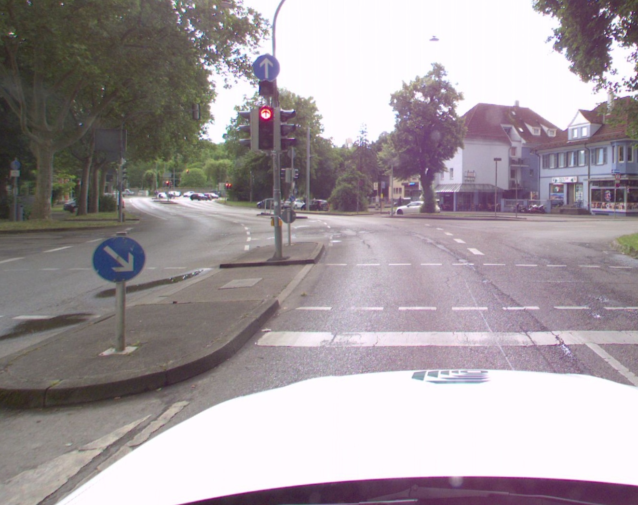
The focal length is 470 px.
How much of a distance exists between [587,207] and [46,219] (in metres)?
42.0

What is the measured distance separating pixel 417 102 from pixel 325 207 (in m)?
18.3

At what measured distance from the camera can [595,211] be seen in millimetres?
40721

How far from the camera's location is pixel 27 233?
24.2 m

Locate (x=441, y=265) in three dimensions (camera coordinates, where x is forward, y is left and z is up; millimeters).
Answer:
(9896, -2662, -302)

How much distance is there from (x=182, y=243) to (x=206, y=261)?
5.52 m

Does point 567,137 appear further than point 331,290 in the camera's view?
Yes

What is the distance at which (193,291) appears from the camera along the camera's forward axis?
8395mm

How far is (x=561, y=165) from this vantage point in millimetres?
45739

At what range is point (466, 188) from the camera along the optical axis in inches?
2079

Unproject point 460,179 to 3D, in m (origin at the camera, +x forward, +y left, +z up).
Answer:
(53.82, -17.04, 8.52)

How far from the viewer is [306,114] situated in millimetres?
72096

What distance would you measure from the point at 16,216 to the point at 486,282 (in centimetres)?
2664

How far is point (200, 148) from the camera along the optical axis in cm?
5704

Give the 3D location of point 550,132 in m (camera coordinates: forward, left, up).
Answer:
(56.71, -31.20, 15.71)

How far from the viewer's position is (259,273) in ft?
31.9

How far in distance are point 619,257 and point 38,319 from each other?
38.0 feet

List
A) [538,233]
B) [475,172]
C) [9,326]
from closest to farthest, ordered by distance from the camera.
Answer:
[9,326]
[538,233]
[475,172]

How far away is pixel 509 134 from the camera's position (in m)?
57.2

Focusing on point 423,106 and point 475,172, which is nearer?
point 423,106

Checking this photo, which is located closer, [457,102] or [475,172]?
[457,102]

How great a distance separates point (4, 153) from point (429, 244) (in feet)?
93.2

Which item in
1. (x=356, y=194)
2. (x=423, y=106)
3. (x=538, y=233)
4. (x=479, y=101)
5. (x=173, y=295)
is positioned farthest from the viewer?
(x=479, y=101)
